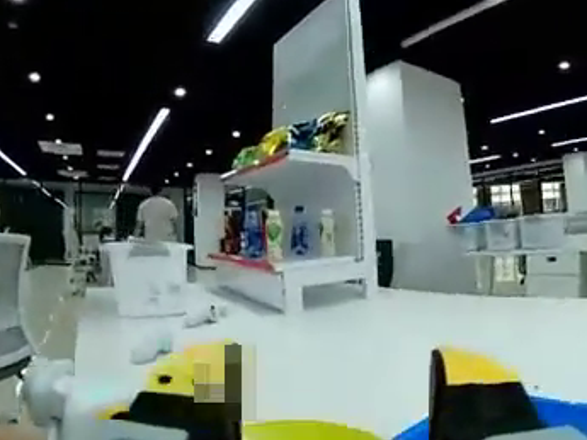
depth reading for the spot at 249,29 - 2.99 m
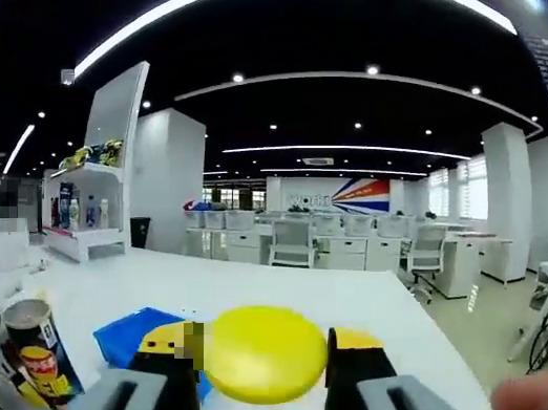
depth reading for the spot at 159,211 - 2.79 m
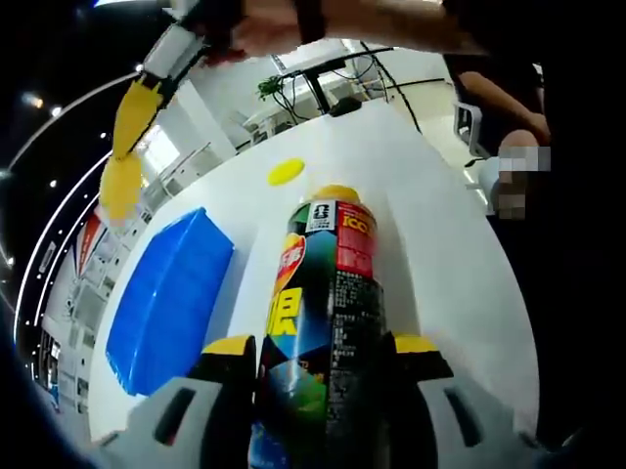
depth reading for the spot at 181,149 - 3.36 m
